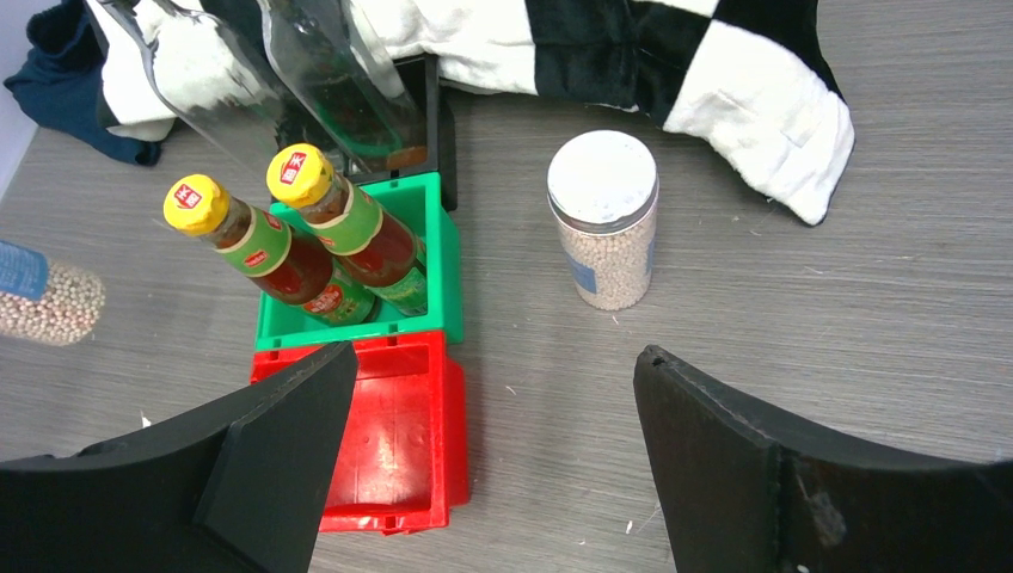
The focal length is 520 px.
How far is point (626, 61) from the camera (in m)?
0.342
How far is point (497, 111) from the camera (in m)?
0.482
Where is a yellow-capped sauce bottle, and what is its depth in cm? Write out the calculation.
Location: (272, 251)
Edge pixels: (254, 283), (288, 223)
Size in pixels = √((288 - 254)² + (283 - 223)²) = 69 px
Actual size ≈ 4.2 cm
Distance from the camera = focal length · actual size / size in pixels = 520 · 4.2 / 69 = 31.7 cm
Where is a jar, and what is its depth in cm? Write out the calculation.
Location: (50, 291)
Edge pixels: (37, 342), (54, 261)
Size in pixels = √((54 - 37)² + (342 - 261)²) = 83 px
Actual size ≈ 5.6 cm
Distance from the camera = focal length · actual size / size in pixels = 520 · 5.6 / 83 = 35.1 cm
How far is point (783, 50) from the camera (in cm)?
31.1
